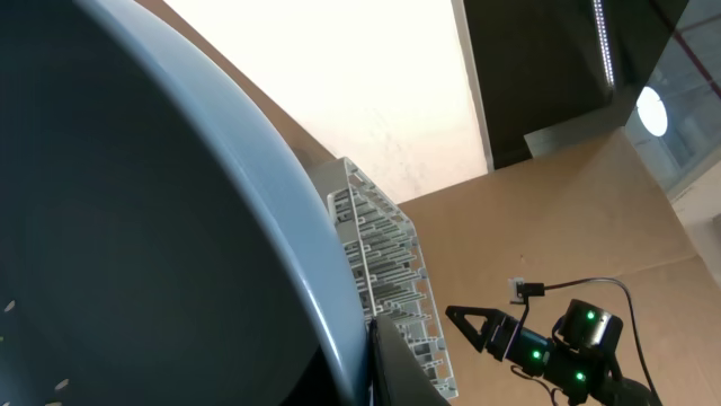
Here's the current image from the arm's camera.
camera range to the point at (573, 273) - 1.026 m
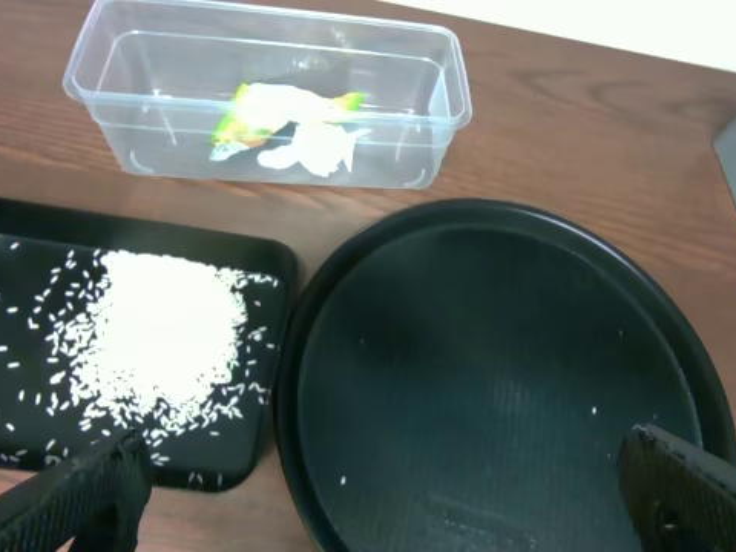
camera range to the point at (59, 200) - 0.441 m
